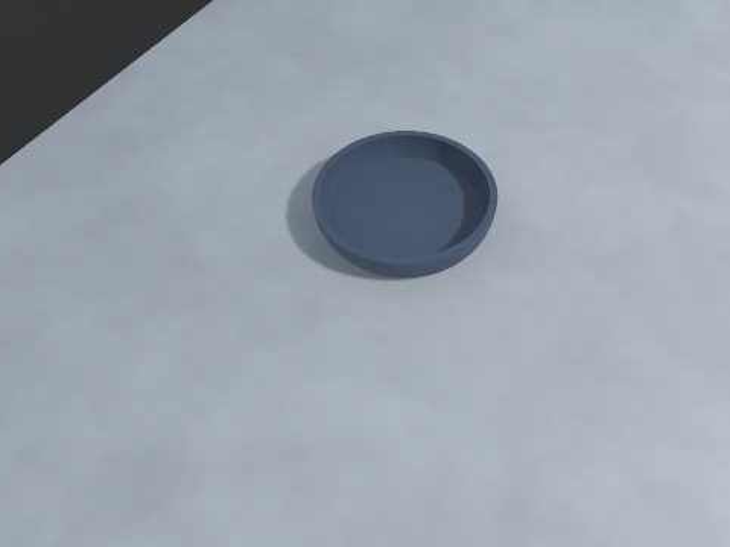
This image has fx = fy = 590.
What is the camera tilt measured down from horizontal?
53 degrees.
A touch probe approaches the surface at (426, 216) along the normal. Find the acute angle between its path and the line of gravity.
0 degrees.
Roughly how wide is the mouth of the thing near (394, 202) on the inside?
8.7 cm.
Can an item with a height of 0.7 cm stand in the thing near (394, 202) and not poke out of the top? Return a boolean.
True
